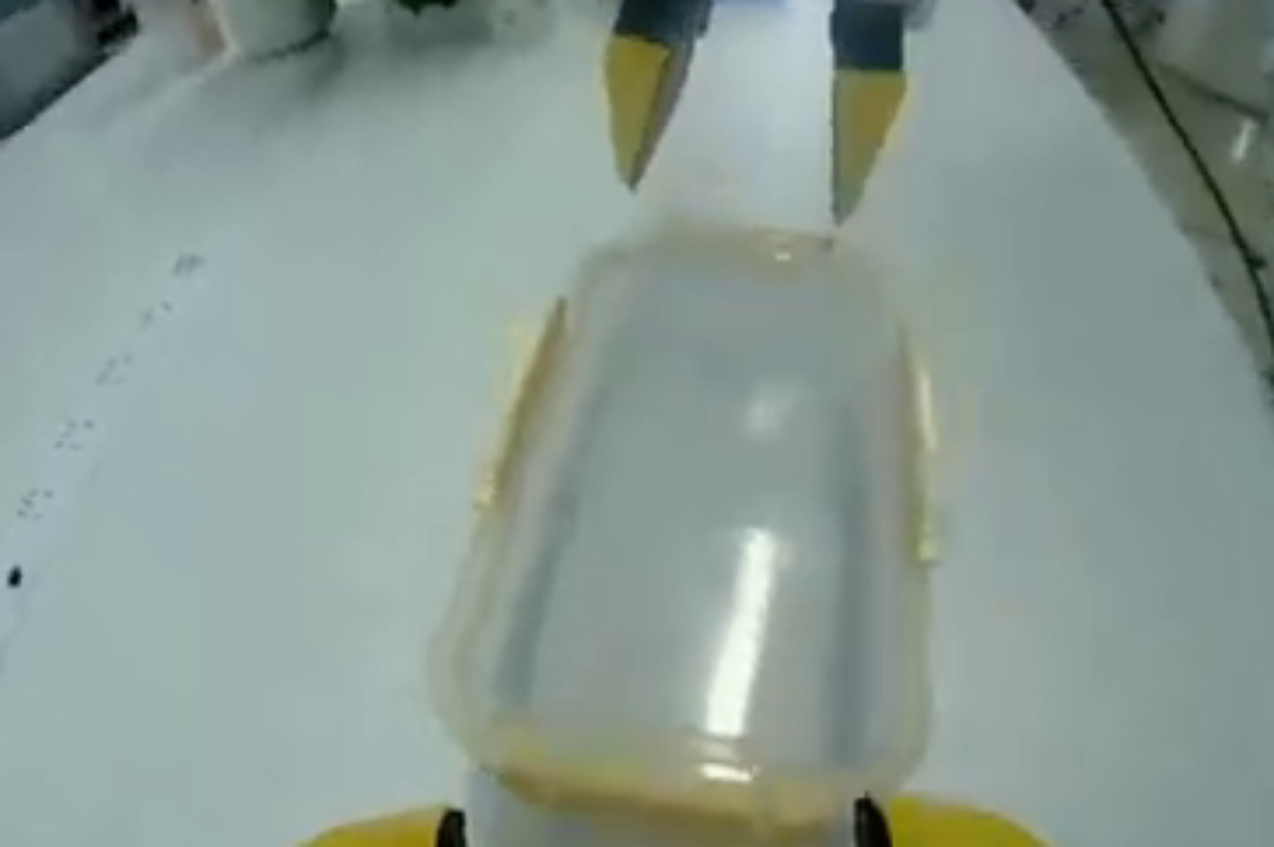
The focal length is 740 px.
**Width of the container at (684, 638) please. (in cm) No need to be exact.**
16 cm

